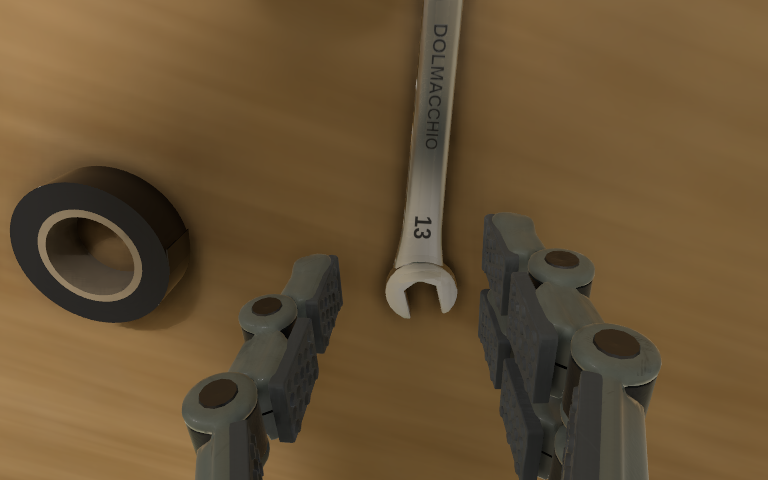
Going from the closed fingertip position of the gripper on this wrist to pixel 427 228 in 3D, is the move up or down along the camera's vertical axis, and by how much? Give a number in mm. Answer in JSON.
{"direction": "up", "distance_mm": 20}

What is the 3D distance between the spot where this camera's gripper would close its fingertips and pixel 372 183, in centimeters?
5.6

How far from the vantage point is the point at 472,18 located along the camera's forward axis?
15.7 cm

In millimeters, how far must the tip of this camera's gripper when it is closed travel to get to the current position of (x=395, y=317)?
70

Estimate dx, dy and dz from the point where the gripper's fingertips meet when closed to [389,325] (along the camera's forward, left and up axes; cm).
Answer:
(7.0, 0.5, -2.2)

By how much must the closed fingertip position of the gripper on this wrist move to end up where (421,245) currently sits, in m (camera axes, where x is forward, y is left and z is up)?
(0.045, -0.007, 0.014)

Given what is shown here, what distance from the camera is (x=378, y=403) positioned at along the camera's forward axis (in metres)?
0.236

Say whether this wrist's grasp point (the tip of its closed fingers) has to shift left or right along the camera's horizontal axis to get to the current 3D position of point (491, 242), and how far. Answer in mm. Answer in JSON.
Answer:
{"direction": "right", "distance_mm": 22}

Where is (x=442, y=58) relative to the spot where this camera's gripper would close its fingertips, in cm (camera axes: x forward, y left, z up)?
(1.2, -1.1, 7.5)

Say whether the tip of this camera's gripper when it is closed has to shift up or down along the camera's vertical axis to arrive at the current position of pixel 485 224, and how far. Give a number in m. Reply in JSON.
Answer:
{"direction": "up", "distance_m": 0.020}

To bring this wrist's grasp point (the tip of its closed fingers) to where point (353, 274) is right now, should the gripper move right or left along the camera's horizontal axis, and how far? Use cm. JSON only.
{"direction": "left", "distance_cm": 2.1}

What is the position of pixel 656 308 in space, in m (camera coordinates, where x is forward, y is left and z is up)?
(0.201, -0.114, -0.029)

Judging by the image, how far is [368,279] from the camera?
205 millimetres

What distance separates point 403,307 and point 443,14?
113mm

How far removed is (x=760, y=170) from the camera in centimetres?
17.2

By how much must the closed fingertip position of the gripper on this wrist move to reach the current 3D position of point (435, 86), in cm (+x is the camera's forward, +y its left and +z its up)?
(1.7, -1.0, 6.7)

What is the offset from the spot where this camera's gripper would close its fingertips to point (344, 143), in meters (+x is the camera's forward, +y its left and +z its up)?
(0.034, 0.022, 0.052)

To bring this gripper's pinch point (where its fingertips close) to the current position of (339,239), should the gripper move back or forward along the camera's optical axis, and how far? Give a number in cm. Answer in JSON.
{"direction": "forward", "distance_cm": 5.2}
